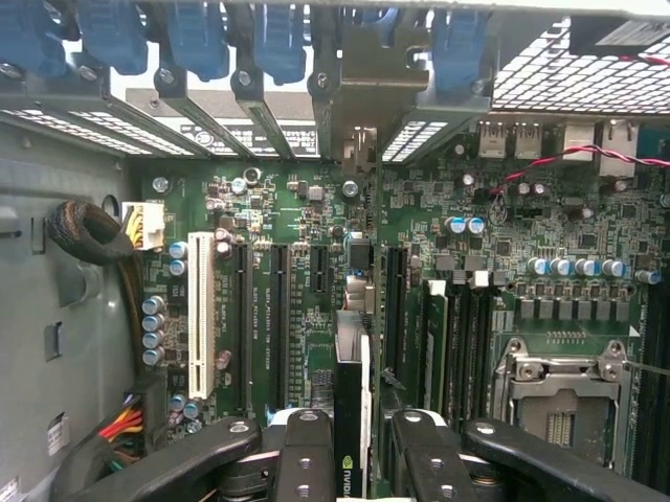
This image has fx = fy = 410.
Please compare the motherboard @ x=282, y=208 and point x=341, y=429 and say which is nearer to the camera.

point x=341, y=429

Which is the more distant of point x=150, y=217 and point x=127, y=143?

point x=150, y=217

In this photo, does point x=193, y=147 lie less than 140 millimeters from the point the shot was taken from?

No.

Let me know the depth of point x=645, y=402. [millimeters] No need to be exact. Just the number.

227

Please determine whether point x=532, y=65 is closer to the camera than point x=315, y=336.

Yes.

